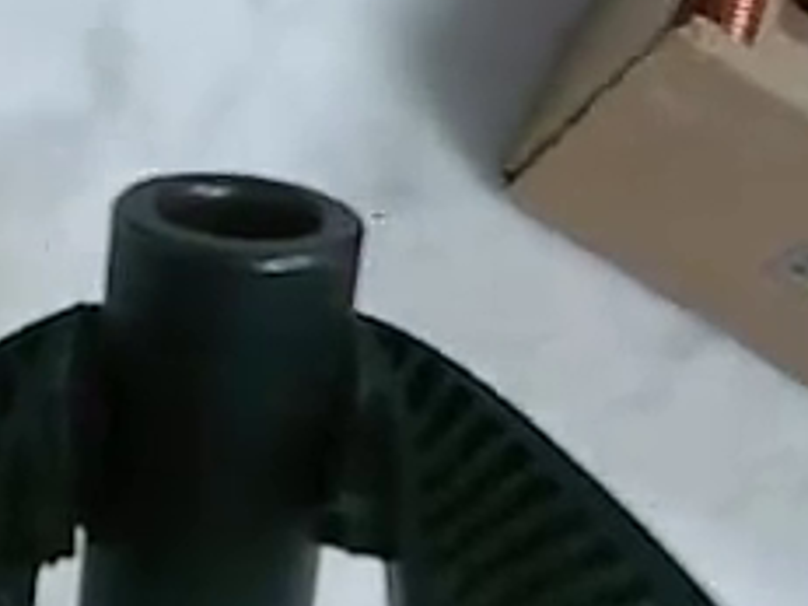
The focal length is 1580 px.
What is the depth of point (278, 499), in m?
0.13
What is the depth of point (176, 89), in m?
0.23
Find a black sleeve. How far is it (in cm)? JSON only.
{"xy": [211, 450], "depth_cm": 12.4}
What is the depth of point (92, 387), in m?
0.13
